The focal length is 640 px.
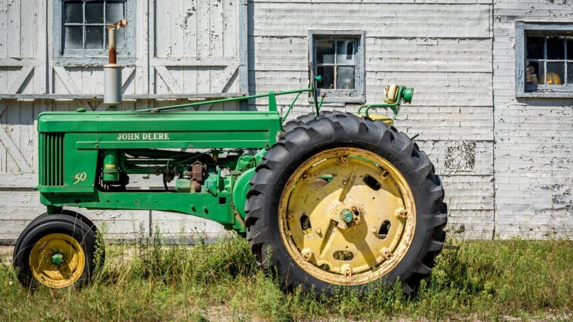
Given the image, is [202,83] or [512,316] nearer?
[512,316]

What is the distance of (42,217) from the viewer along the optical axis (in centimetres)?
526

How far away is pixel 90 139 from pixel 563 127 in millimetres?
6435

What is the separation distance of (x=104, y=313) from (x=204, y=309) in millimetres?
699

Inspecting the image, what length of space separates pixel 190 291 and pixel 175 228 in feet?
11.6

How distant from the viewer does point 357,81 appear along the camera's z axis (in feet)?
28.4

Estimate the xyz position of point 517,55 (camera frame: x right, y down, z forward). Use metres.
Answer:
(3.15, -1.44, 8.77)

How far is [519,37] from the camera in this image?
28.8ft

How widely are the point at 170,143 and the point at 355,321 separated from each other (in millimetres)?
2109

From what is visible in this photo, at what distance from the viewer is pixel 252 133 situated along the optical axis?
5.46 meters

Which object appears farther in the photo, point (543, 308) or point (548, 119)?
point (548, 119)

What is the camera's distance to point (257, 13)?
8.56m

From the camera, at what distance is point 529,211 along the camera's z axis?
28.7 ft

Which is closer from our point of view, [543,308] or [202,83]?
[543,308]

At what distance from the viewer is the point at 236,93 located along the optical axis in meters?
8.38

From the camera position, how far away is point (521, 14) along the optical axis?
8789mm

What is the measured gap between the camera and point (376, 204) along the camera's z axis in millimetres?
4922

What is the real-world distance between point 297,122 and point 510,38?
4.36 m

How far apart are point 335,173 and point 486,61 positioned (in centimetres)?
471

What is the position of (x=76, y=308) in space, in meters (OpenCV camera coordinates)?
(-1.48, 1.04, 4.55)

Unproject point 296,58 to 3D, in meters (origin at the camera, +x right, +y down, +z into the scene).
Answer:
(0.13, -1.36, 8.59)
